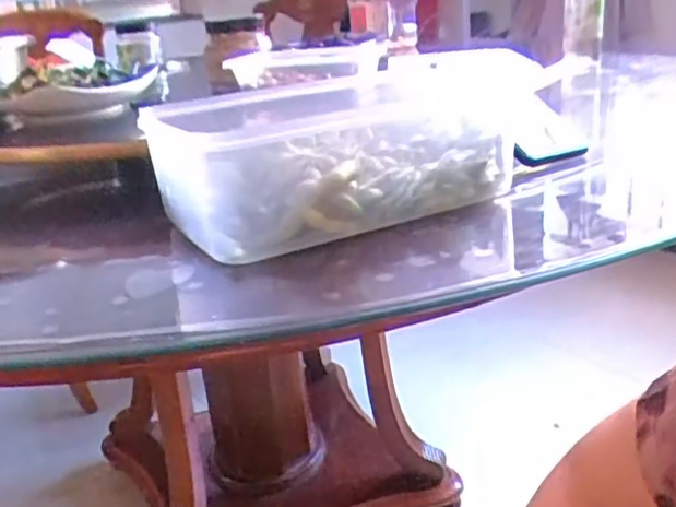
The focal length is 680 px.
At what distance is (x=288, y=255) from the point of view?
0.453m

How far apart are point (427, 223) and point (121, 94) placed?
0.454 meters

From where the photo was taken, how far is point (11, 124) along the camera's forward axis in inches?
33.00

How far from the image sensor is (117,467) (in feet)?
5.123

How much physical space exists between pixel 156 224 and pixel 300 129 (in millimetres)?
299

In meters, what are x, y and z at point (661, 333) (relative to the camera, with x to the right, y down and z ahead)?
(0.602, 0.149, 1.265)

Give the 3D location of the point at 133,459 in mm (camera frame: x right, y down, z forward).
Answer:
(-453, 457, 1509)

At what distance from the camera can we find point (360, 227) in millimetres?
474

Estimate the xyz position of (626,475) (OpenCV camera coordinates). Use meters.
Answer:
(0.140, 0.108, 0.331)

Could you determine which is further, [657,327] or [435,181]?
[657,327]

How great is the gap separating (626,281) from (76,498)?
1.179m

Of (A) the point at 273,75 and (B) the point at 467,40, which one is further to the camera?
(B) the point at 467,40

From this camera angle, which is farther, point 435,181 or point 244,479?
point 244,479

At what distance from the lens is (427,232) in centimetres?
49.6

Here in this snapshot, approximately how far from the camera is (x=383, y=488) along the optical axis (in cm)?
132.7

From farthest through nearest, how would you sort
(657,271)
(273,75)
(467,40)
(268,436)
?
(467,40) → (268,436) → (657,271) → (273,75)

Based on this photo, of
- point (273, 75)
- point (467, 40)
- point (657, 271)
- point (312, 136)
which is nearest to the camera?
point (312, 136)

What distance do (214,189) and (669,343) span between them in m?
1.089

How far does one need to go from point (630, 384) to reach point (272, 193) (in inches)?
42.59

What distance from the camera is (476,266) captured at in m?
0.551

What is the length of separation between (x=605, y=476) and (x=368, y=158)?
26.2 centimetres

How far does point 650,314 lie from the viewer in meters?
1.242

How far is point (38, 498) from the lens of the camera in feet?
4.543
